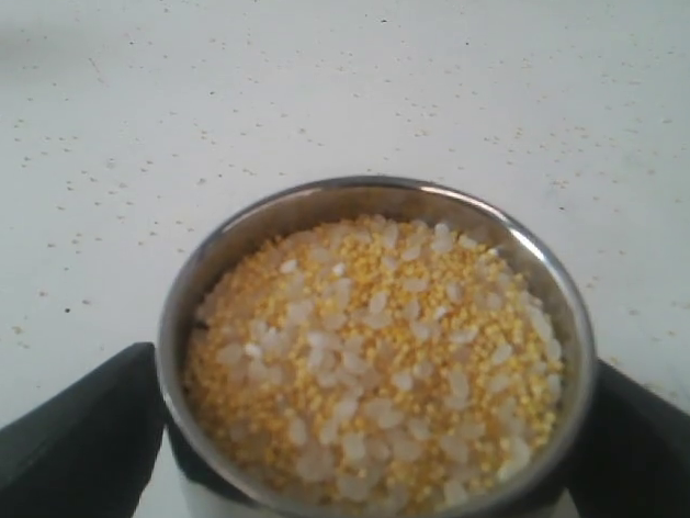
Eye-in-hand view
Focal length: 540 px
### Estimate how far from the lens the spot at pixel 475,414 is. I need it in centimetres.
8.3 cm.

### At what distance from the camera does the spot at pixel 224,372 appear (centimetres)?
8.7 cm.

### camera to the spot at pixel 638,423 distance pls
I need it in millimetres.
85 mm.

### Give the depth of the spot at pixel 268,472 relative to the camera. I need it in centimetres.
7.8 cm.

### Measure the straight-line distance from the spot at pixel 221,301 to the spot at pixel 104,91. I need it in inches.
9.6 in.

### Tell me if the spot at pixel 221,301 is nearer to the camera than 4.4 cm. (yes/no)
No.

